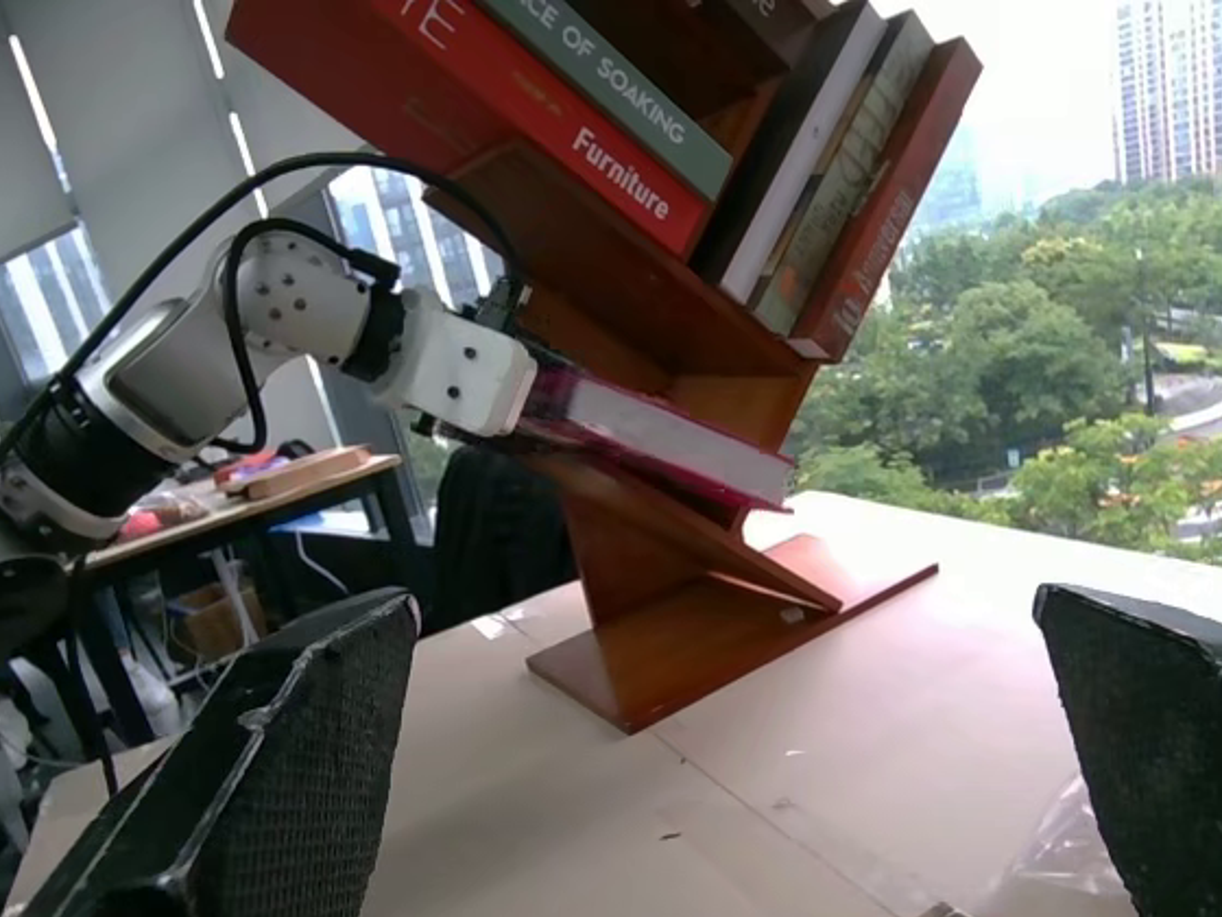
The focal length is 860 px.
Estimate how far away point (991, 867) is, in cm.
32.0
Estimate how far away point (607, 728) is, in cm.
50.8
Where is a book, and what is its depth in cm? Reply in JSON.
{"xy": [825, 326], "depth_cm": 49.9}
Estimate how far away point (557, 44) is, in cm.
38.7
